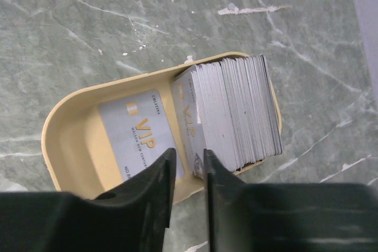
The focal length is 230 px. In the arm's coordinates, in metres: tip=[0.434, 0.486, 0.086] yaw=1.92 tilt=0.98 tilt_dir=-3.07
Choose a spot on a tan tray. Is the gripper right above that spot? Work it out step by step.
Tan tray: pixel (56, 120)
Where the gripper would land: (163, 148)
Error right in the image ≈ -0.084 m
Error up in the image ≈ 0.022 m
Image right, in the arm's axes = (cos(yaw), sin(yaw)) = (cos(1.92), sin(1.92)) = (-0.342, 0.940)
Image up, in the arm's axes = (-sin(yaw), cos(yaw)) = (-0.940, -0.342)
Move = error right × image right + error up × image up = -0.084 × (-0.342, 0.940) + 0.022 × (-0.940, -0.342) = (0.008, -0.086) m
New position = tip + move = (0.434, 0.486) + (0.008, -0.086) = (0.442, 0.400) m
Distance to move = √(0.008² + (-0.086)²) = 0.086 m
Lined up (within 0.02 m)? 0.086 ≥ 0.02, so no
